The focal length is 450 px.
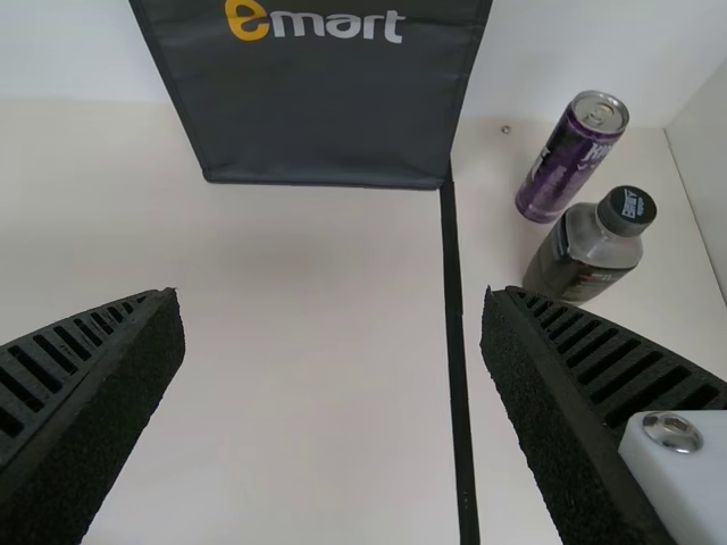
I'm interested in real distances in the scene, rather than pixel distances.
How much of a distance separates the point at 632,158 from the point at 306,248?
44.8 cm

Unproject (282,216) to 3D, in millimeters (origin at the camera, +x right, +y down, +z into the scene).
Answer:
(-97, -65, 527)

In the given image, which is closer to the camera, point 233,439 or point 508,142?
point 233,439

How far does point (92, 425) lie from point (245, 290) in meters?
0.417

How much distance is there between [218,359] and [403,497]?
8.70 inches

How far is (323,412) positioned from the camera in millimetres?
429

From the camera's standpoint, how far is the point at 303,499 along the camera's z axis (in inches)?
15.54

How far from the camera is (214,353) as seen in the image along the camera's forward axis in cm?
45.0

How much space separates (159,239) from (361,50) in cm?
30.2

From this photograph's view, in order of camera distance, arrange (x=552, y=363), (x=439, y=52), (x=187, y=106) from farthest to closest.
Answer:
(x=187, y=106) → (x=439, y=52) → (x=552, y=363)

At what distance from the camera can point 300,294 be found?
1.584 ft

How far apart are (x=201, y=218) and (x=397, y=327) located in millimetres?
260

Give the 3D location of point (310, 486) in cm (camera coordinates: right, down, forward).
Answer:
(-4.8, 19.3, 40.0)

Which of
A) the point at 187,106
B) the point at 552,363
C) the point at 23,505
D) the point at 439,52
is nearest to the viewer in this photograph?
the point at 23,505

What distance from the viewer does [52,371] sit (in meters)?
0.079

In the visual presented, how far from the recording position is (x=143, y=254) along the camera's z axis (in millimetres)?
497

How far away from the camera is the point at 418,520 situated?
391mm

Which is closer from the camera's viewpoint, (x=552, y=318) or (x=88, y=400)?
(x=88, y=400)

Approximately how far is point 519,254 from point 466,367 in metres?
0.152

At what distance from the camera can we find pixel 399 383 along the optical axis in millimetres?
445

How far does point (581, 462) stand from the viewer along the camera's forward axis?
6.5 centimetres

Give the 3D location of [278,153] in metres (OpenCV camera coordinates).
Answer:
(-0.099, -0.136, 0.515)
